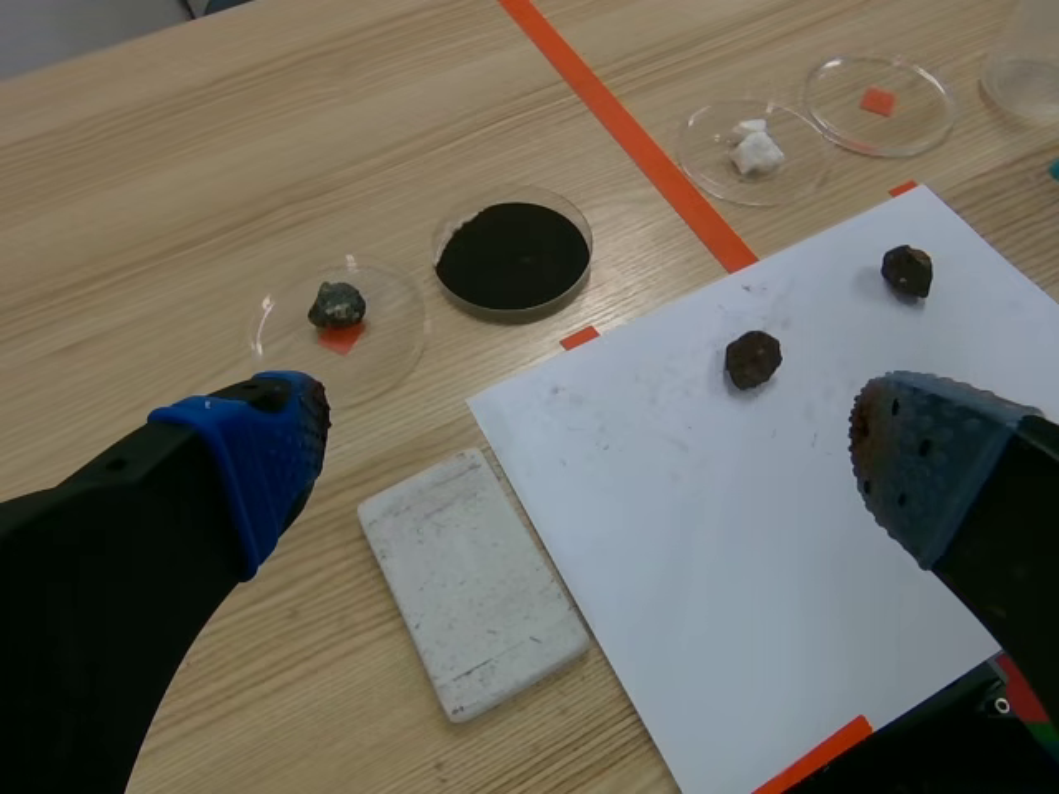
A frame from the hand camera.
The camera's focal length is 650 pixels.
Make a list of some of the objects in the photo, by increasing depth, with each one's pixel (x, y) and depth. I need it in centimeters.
white paper sheet: [685, 472], 30.1 cm
dark brown rock: [750, 361], 30.8 cm
dark brown rock: [909, 270], 33.1 cm
clear petri dish: [359, 364], 33.5 cm
dark brown rock: [336, 305], 33.8 cm
black powder: [507, 255], 36.1 cm
clear petri dish: [503, 253], 36.2 cm
white chunk: [757, 154], 37.7 cm
white chunk: [745, 128], 38.8 cm
clear petri dish: [705, 141], 40.1 cm
clear petri dish: [862, 105], 41.2 cm

